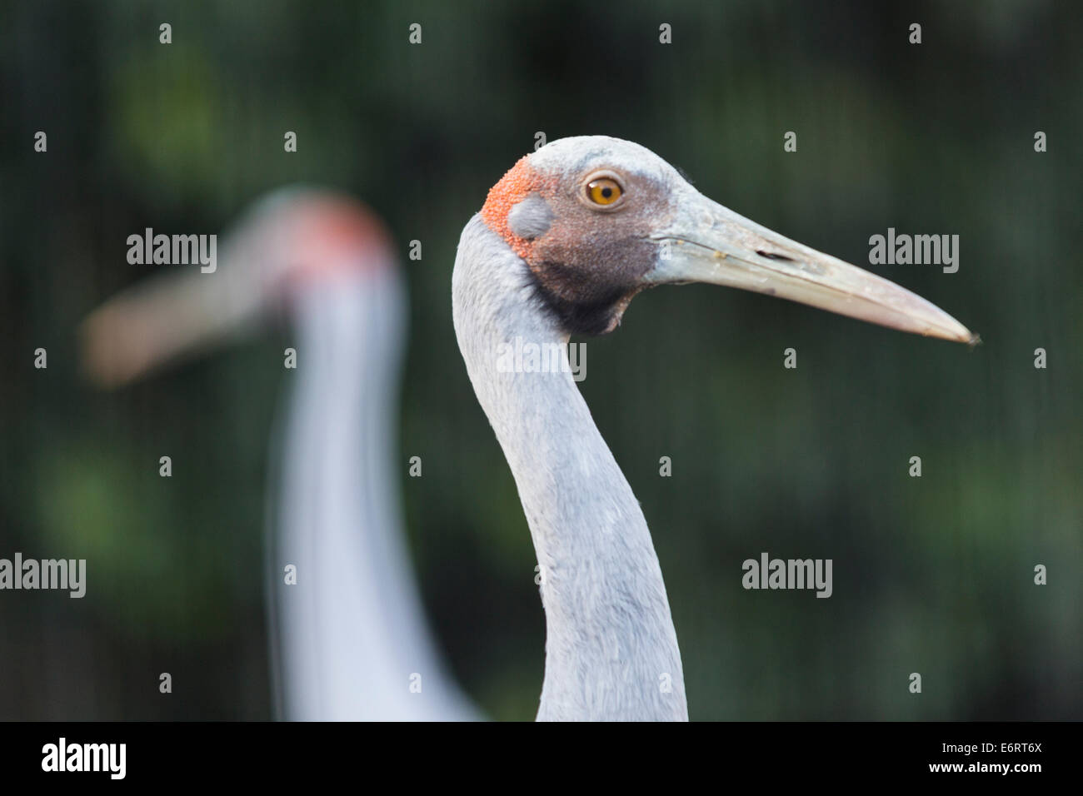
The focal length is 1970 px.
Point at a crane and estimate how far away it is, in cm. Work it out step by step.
Position in the image: (542, 417)
Endpoints: (581, 716), (634, 144)
Span in the image = sqrt((634 - 581)**2 + (716 - 144)**2) = 574 px
Physical span ~ 26.0 cm
Depth = focal length * physical span / span in the image = 1970 * 26.0 / 574 = 89.2 cm
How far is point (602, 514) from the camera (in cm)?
88.3
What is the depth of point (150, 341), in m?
1.162
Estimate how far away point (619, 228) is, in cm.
90.2
